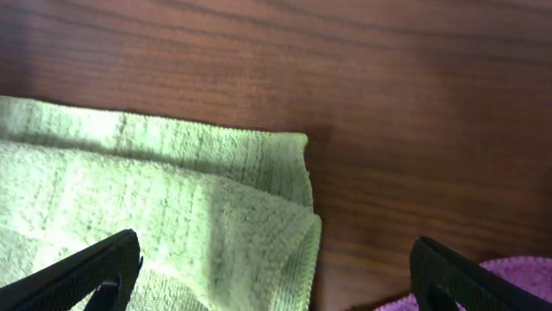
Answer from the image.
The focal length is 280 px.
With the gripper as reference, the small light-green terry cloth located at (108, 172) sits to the left.
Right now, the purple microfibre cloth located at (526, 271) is 11.6 cm from the gripper tips.
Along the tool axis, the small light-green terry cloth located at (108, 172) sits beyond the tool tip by 6.6 cm.
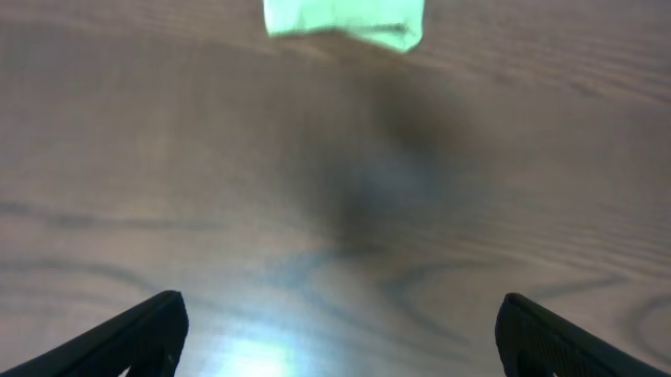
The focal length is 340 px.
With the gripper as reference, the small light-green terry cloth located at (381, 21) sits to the right.
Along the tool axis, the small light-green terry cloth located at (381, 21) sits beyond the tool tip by 32.5 cm.
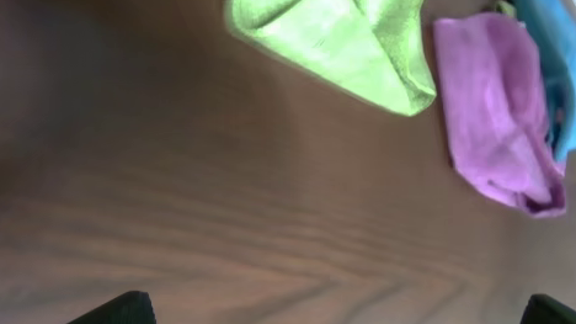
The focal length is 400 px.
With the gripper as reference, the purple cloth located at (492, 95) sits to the right.
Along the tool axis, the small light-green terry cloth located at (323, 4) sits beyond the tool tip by 18.3 cm.
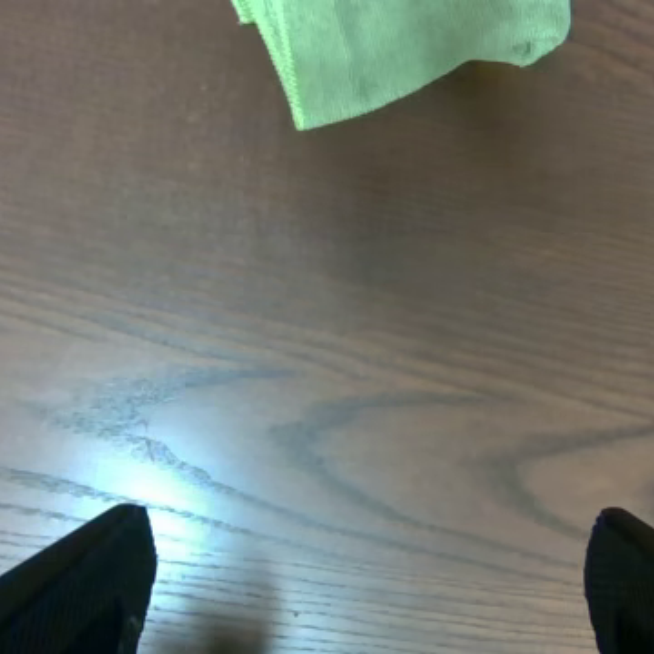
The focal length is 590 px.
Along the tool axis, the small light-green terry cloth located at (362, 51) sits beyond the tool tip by 25.2 cm.
